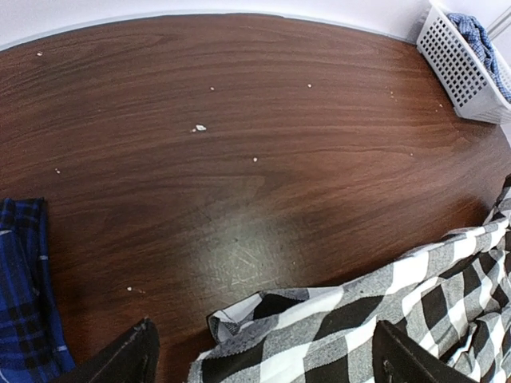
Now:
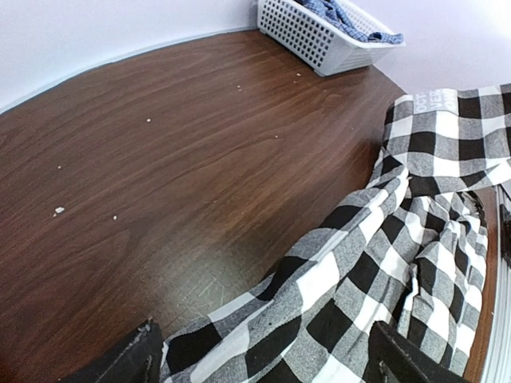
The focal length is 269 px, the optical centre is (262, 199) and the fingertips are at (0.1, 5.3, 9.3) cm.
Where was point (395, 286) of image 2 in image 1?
[452, 335]
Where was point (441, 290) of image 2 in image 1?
[484, 359]
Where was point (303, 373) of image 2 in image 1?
[354, 375]
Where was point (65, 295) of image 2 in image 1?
[176, 210]
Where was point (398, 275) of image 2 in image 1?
[457, 327]
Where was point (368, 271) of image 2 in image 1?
[438, 311]
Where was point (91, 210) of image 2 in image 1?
[234, 142]
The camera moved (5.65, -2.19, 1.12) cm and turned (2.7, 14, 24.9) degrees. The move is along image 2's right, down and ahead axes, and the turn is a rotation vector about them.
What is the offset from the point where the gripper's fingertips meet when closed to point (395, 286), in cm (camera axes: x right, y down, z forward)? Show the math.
In image 1: (452, 335)
Lens distortion: large, but it has little effect on this depth
With the camera's turn undone = (452, 335) rotated by (-2.7, -14, -24.9) degrees = (405, 261)
Shift in y = 261 - 286 = -25 px
Pixels from centre = 261 - 199 = 62 px
Depth = (focal length × move down - pixels from centre × move ahead) / shift = (269 × (-2.19) - 62 × 1.12) / (-25) = (-589.11 - 69.44) / (-25) = -658.55 / (-25) = 26.3 cm
Right of the camera ≈ 14.8 cm
Down from the camera ≈ 9.6 cm
From the fingertips = (right, down, depth) - fingertips = (14.8, 9.6, 26.3) - (0.1, 5.3, 9.3) = (14.7, 4.3, 17.0) cm
Between the fingers? no
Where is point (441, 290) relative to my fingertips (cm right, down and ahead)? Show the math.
In image 1: (484, 359)
Lens distortion: too large to triangulate
Depth ≈ 24.9 cm
Right of the camera ≈ 20.6 cm
Down from the camera ≈ 10.4 cm
From the fingertips = (right, down, depth) - fingertips = (20.6, 10.4, 24.9) - (0.1, 5.3, 9.3) = (20.5, 5.1, 15.6) cm
Between the fingers? no
